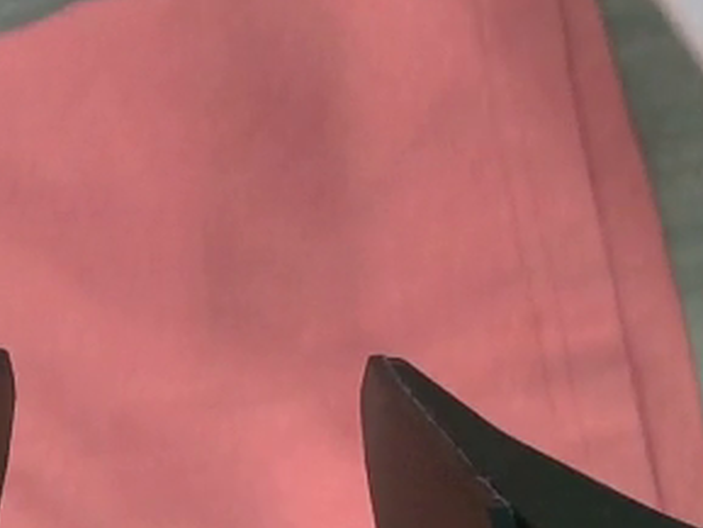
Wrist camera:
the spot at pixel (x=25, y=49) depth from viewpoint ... 269 mm
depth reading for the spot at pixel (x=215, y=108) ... 264 mm
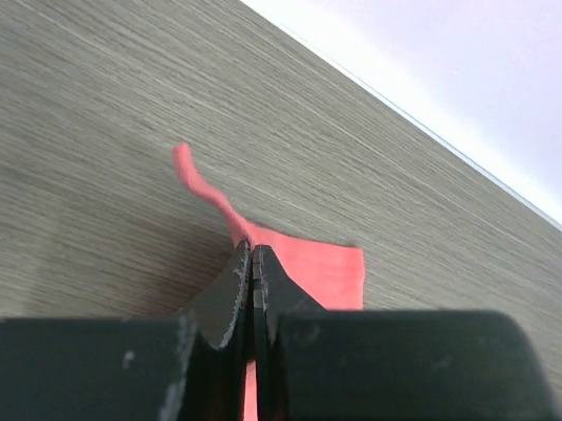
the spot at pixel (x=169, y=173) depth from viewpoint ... 241 mm
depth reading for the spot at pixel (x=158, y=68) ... 242 mm
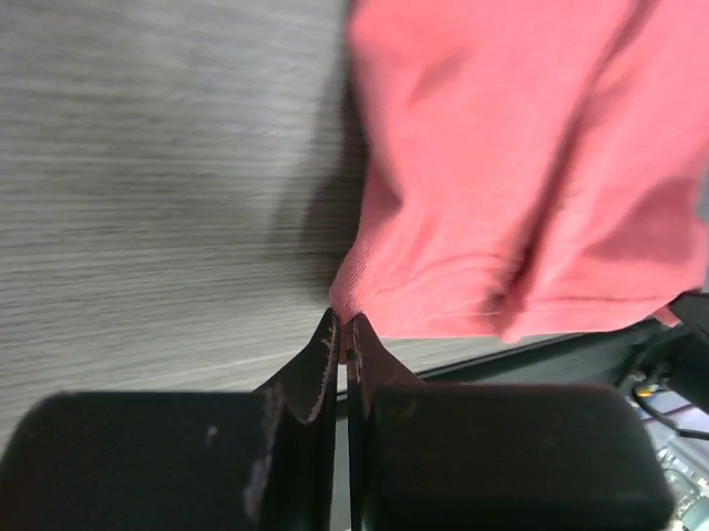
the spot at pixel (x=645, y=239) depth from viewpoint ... 236 mm
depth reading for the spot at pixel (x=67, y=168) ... 104 mm
